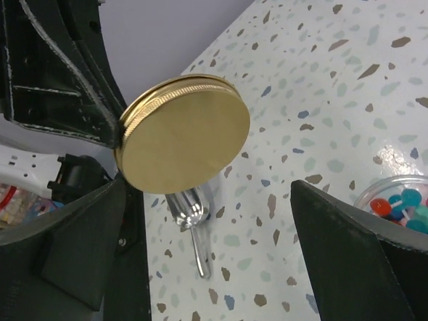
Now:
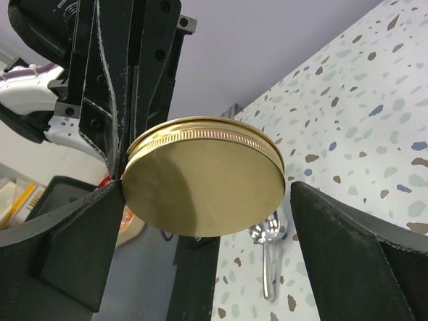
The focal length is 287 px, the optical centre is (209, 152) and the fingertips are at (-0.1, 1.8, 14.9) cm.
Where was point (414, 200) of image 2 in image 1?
[307, 158]
